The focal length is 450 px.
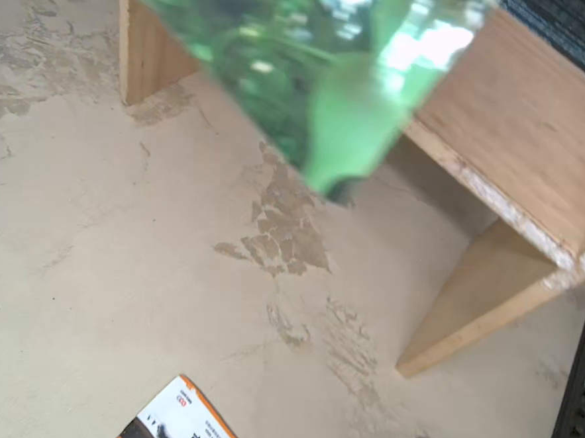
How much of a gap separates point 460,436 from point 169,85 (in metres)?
0.460

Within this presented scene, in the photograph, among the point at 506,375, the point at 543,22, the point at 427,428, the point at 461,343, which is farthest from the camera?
the point at 543,22

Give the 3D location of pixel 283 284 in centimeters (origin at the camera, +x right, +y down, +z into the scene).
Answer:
(-0.9, 6.0, 43.5)

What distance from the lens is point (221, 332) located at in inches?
15.46

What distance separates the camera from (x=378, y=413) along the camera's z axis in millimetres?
401

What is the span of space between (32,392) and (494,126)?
36.8 cm

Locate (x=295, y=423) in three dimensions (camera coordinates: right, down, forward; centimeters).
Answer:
(0.3, 16.0, 37.3)

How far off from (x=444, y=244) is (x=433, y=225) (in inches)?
0.98

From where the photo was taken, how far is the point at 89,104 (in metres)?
0.468

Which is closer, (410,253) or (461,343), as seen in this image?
(461,343)

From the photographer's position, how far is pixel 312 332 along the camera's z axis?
0.420 m

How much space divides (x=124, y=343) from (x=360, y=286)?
23.1 cm

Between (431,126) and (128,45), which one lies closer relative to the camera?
(431,126)

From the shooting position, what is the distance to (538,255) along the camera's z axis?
12.23 inches

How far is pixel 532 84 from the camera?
342 mm

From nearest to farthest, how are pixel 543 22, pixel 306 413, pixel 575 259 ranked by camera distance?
1. pixel 575 259
2. pixel 306 413
3. pixel 543 22

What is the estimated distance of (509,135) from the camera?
297 mm

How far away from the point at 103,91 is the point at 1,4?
0.505 ft

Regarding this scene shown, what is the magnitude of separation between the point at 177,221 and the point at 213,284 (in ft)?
0.228

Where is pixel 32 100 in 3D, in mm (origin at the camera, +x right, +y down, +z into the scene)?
(-259, -110, 449)

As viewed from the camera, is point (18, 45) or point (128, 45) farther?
point (18, 45)

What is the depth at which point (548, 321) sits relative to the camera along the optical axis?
0.522m

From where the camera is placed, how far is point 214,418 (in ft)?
1.158
